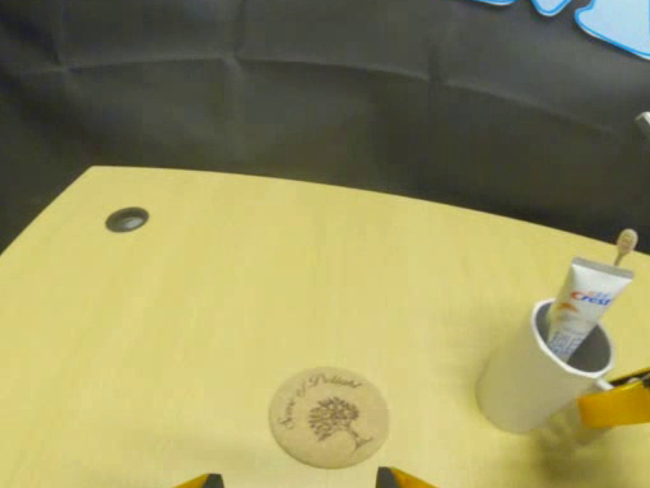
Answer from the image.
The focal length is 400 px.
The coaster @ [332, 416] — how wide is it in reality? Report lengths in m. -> To grasp the coaster @ [332, 416], the gripper must open about 0.088 metres.
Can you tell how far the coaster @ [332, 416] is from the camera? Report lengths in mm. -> The camera sees the coaster @ [332, 416] at a depth of 284 millimetres.
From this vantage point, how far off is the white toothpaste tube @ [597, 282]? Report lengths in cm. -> In this image, the depth of the white toothpaste tube @ [597, 282] is roughly 20.6 centimetres.
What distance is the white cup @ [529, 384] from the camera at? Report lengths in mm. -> From the viewpoint of this photo, the white cup @ [529, 384] is 256 millimetres away.
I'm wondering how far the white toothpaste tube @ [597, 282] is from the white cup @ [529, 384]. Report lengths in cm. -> A straight line from the white cup @ [529, 384] to the white toothpaste tube @ [597, 282] would be 9.7 centimetres long.
